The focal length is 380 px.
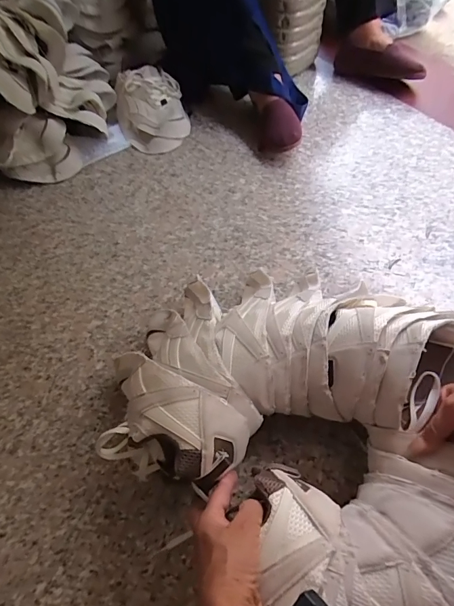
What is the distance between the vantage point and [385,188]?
77.6 centimetres

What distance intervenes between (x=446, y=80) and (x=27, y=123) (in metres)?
1.02

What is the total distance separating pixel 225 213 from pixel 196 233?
7.4 cm

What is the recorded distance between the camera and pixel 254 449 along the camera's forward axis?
518 millimetres

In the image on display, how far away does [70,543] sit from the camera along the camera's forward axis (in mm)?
474

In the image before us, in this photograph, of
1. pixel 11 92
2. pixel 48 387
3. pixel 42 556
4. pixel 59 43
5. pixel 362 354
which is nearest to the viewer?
pixel 362 354

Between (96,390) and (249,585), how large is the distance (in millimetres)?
367

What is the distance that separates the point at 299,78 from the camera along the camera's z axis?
1.00 meters

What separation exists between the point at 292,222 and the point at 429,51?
32.89 inches

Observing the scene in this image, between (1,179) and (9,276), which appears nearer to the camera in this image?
(9,276)

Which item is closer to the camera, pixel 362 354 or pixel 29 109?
pixel 362 354

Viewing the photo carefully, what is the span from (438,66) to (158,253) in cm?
94.2

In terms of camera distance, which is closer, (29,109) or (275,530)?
(275,530)

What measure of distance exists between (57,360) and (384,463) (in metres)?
0.49

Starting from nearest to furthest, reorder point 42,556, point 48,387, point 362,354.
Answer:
point 362,354 < point 42,556 < point 48,387

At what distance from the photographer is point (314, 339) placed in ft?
1.48

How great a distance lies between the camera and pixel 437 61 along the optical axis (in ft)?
3.51

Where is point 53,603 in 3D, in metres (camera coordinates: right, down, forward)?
(-0.200, 0.346, 0.443)

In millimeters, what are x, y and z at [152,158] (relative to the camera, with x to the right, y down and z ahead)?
(-169, -327, 869)

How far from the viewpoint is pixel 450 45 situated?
116.2 centimetres

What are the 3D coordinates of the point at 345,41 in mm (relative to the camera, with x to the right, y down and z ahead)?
(311, -684, 1007)

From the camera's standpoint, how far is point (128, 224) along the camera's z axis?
766 mm

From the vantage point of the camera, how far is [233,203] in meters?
0.78
